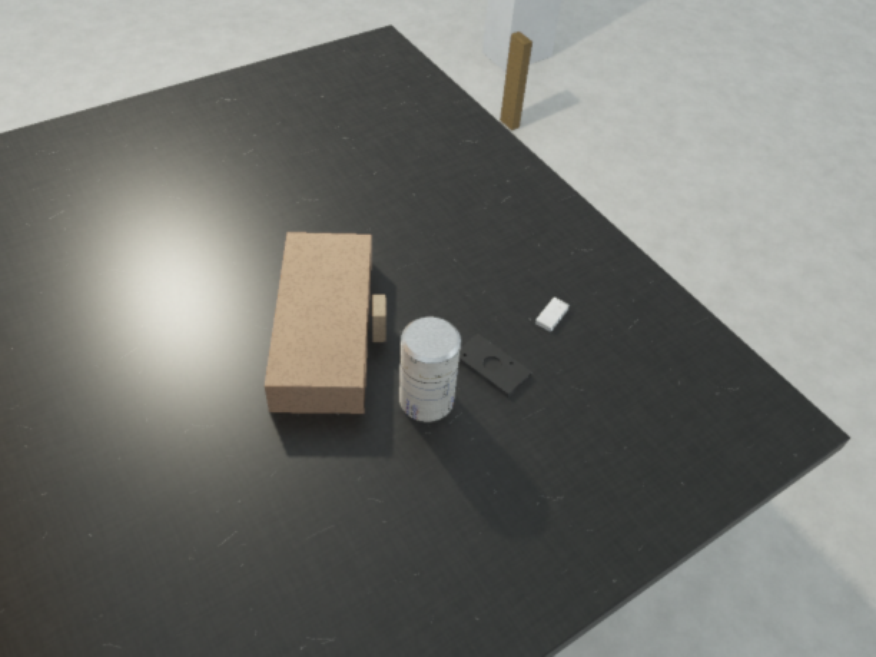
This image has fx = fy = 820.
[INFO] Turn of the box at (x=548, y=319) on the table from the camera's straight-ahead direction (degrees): 30
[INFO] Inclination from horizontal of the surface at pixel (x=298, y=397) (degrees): 90
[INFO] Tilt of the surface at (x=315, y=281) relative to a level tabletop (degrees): 0
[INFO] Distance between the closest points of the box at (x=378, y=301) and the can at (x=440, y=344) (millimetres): 72
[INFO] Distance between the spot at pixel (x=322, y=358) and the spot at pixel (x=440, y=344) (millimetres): 153
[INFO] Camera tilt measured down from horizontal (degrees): 50
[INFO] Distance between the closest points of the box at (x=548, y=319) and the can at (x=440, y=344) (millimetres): 160
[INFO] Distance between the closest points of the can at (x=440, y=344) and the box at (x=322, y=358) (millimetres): 42
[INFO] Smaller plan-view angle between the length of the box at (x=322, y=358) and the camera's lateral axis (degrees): 89
